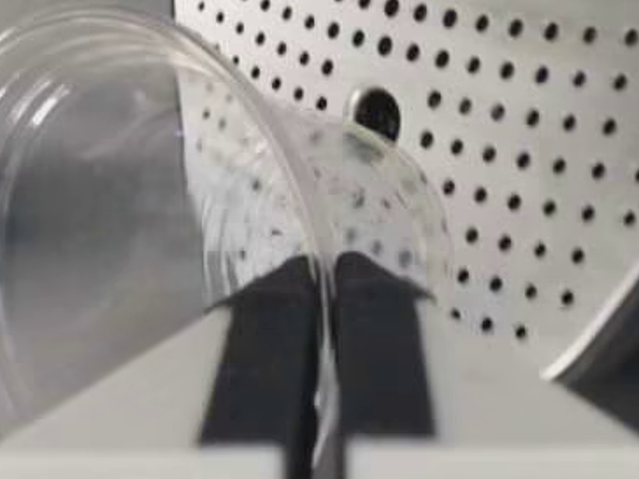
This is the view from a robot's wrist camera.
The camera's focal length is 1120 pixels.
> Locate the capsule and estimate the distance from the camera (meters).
I can't tell, because I don't see any capsule.
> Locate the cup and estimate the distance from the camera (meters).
85,207, 0.195 metres
